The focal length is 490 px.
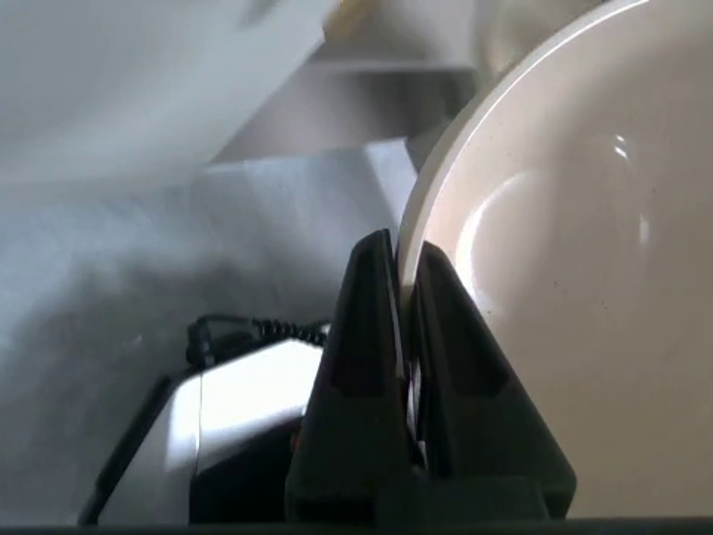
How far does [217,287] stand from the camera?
2.545 ft

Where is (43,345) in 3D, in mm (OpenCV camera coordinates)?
(-414, 104, 641)

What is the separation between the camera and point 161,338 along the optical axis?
0.724 metres

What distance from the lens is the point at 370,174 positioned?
0.953m

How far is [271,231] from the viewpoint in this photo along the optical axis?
831 millimetres

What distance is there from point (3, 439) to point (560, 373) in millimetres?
711

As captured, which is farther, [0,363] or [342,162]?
[342,162]

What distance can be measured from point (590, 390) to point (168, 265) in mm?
666

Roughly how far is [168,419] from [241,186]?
423 mm

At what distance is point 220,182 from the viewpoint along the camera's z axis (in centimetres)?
77.8

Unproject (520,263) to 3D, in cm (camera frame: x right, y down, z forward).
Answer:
(6.0, -0.1, 17.5)

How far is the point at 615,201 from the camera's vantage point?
0.582ft

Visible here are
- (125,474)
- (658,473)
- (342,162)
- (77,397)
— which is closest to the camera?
(658,473)

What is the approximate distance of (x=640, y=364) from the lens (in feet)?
0.601

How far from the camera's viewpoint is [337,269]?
902 millimetres

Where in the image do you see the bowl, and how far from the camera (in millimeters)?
(633, 254), 183 millimeters

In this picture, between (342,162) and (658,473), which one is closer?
(658,473)

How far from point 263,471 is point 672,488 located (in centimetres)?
46.0
